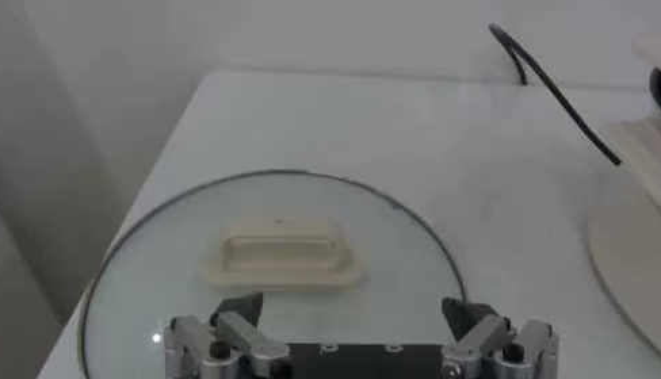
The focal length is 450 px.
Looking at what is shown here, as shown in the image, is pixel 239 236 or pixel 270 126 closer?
pixel 239 236

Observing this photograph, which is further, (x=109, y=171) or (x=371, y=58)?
(x=109, y=171)

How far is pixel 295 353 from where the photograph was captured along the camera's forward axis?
0.511 feet

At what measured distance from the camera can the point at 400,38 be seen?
60.0 cm

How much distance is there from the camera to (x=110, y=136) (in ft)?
2.28

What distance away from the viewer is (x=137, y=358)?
0.29m

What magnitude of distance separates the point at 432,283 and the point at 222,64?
43.3 cm

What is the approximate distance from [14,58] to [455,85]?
0.62 meters

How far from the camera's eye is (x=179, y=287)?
336mm

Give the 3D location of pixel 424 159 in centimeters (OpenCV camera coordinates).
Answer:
(10.4, -3.3, 49.1)

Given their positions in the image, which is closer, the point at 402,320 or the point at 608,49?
the point at 402,320

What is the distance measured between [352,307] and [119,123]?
52.2cm

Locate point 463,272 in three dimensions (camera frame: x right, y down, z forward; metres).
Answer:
(0.112, 0.070, 0.371)

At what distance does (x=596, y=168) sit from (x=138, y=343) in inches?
19.07

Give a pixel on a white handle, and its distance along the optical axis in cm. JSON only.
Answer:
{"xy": [281, 252], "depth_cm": 31.4}

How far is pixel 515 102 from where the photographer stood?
1.964ft

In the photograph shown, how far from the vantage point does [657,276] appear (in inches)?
12.11

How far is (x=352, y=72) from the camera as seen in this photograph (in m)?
0.63
